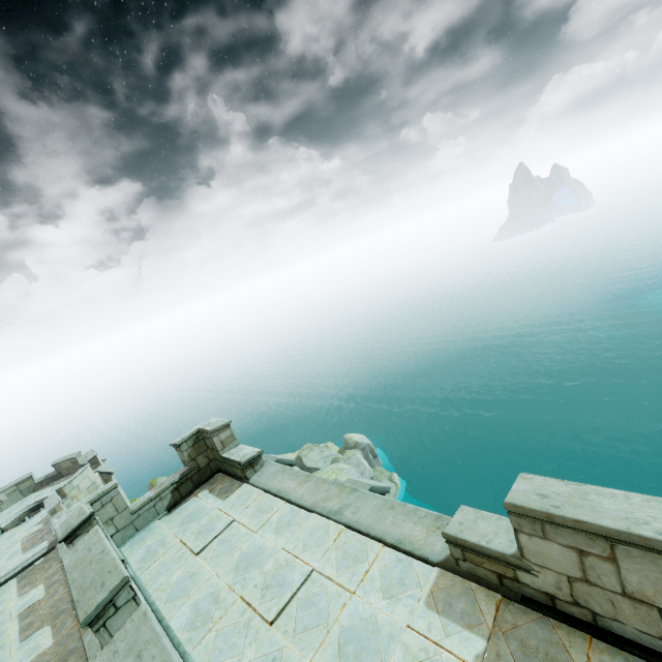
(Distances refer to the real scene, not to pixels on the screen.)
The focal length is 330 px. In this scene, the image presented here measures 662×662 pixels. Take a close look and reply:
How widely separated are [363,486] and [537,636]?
345 centimetres

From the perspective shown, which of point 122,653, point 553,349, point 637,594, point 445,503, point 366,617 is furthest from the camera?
point 553,349

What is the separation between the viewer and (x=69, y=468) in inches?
1077

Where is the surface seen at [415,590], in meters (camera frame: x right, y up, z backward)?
(1.12, -3.46, -4.41)

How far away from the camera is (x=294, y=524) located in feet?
20.9

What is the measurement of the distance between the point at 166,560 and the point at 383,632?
16.0ft

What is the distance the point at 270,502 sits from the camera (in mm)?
7238

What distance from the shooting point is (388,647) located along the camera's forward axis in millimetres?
3906

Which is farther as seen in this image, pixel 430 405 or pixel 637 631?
pixel 430 405

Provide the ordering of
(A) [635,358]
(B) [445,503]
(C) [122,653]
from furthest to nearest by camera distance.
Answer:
(A) [635,358], (B) [445,503], (C) [122,653]

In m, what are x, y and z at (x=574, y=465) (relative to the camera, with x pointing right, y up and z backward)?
(33.81, -18.73, -45.94)

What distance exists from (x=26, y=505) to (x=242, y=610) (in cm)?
3037

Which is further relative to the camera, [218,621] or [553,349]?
[553,349]

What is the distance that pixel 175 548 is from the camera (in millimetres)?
6930

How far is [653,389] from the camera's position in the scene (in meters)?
46.4

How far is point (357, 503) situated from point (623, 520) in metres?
4.16

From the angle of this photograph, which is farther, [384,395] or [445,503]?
[384,395]

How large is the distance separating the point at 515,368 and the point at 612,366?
14.5 meters

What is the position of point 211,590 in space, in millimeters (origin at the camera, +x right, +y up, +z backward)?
(-2012, -4364, -5574)

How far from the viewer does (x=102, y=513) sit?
24.5ft

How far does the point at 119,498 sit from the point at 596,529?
8973 millimetres

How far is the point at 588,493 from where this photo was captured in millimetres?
3361

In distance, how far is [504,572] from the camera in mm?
3904
